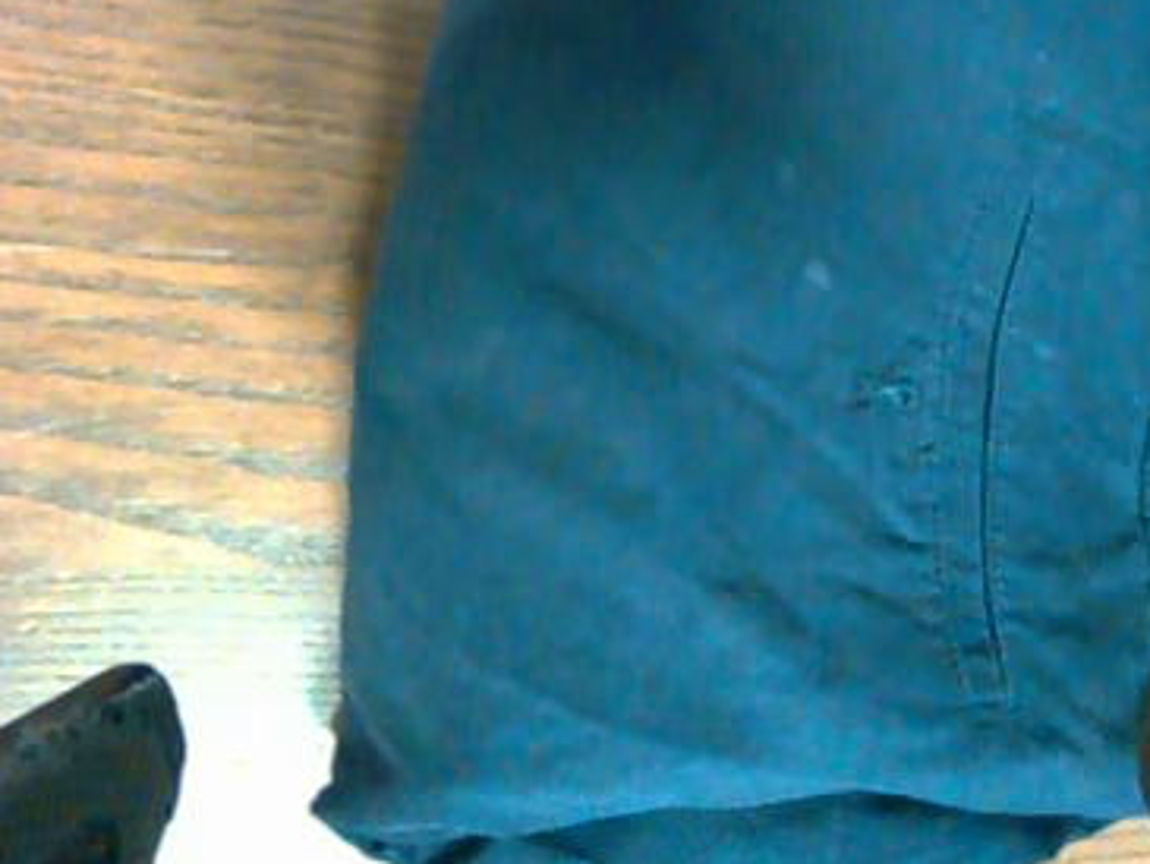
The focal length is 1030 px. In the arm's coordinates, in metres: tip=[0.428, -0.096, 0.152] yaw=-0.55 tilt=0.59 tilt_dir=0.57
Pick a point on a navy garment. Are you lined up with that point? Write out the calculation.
Navy garment: pixel (877, 225)
Where the gripper would land: (500, 562)
Offset right in the image ≈ 0.084 m
Offset up in the image ≈ 0.073 m
Image right, in the arm's axes = (cos(yaw), sin(yaw)) = (cos(-0.55), sin(-0.55)) = (0.853, -0.523)
Image up, in the arm's axes = (-sin(yaw), cos(yaw)) = (0.523, 0.853)
Move = offset right × image right + offset up × image up = 0.084 × (0.853, -0.523) + 0.073 × (0.523, 0.853) = (0.110, 0.018) m
Goal = tip + move = (0.428, -0.096) + (0.110, 0.018) = (0.538, -0.078) m
Length of the move = √(0.110² + 0.018²) = 0.111 m
Lined up (within 0.02 m)? 0.111 ≥ 0.02, so no
